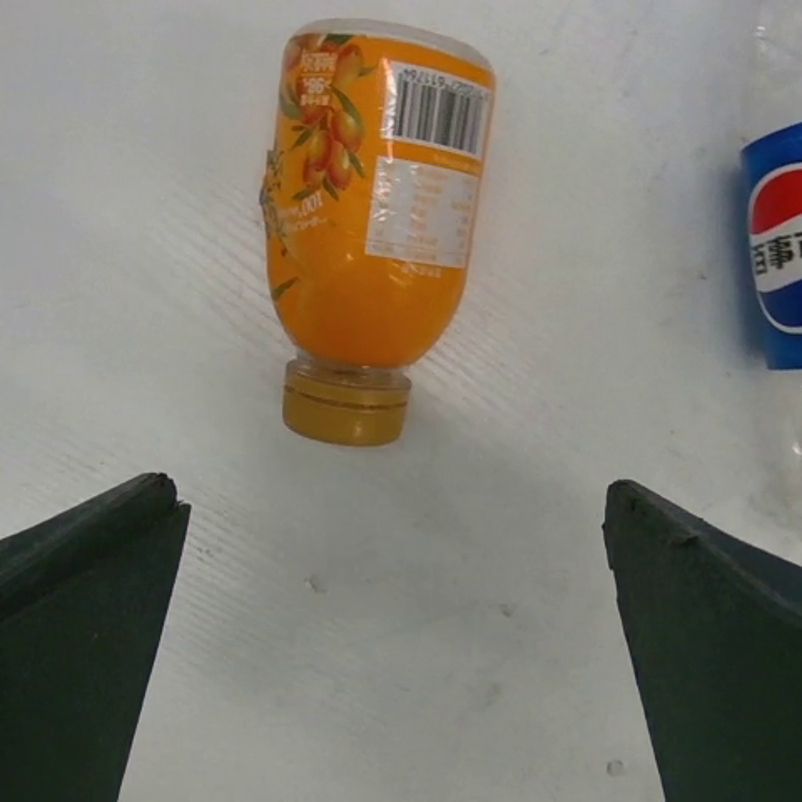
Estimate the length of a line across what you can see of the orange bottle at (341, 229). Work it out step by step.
True size: about 6.1 cm
Edges: (264, 217), (468, 250)
Size in the image = sqrt((468 - 264)^2 + (250 - 217)^2) = 207 px
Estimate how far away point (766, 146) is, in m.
0.229
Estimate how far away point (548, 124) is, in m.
0.258
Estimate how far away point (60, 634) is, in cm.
10.0
